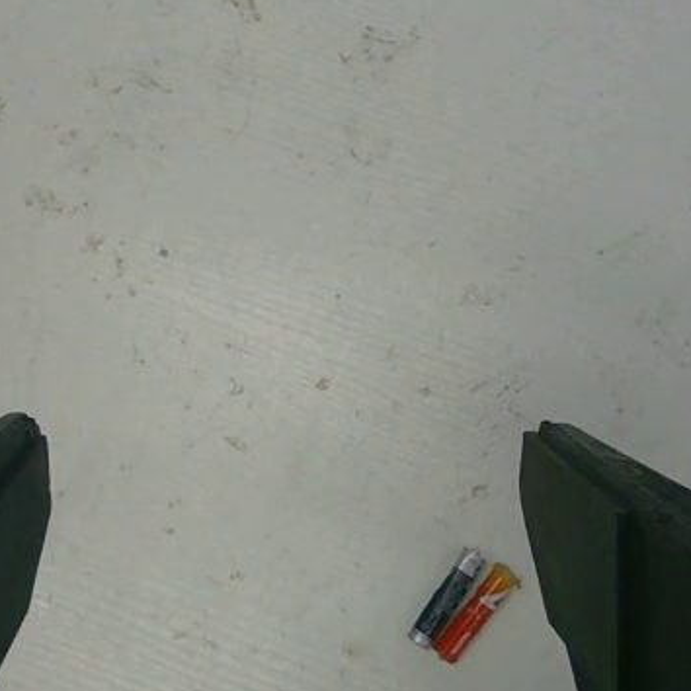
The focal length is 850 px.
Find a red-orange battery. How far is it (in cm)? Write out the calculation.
Location: (498, 582)
Opposite edges: (439, 656), (510, 571)
Size in the image = sqrt((510 - 439)**2 + (656 - 571)**2) = 111 px
Actual size ~ 4.3 cm
Depth = focal length * actual size / size in the image = 850 * 4.3 / 111 = 32.9 cm
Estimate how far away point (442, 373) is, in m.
0.36
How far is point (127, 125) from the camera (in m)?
0.40
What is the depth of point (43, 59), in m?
0.41
